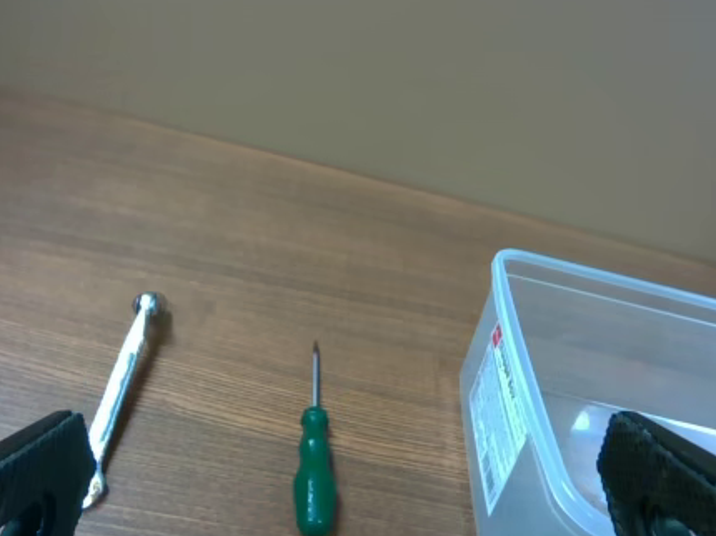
Depth-wise, along the approach, the screwdriver near (313, 478) lies in front of the fingers by 5 inches.
The lateral offset of the silver wrench near (152, 300) from the gripper fingertips is 5 inches to the left.
Ignoring sideways offset, the silver wrench near (152, 300) is ahead of the fingertips along the tool axis by 8 inches.
Aiming the end effector at the screwdriver near (313, 478) requires, in the camera image, a move down.
To grasp the screwdriver near (313, 478), the jaws have to slide left.
